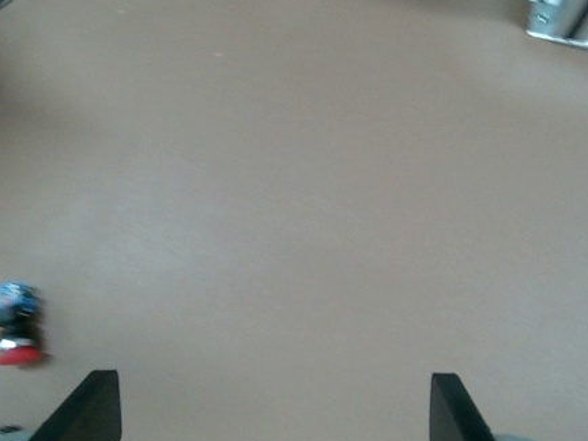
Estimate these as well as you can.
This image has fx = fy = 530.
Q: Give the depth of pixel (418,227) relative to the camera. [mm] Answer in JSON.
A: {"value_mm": 511}
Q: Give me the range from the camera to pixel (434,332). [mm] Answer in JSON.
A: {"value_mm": 487}
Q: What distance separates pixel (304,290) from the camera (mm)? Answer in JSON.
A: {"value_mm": 514}
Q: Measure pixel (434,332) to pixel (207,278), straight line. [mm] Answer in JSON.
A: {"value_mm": 225}
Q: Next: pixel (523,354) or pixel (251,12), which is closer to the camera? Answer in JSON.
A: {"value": "pixel (523,354)"}
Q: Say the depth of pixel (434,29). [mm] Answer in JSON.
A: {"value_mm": 554}
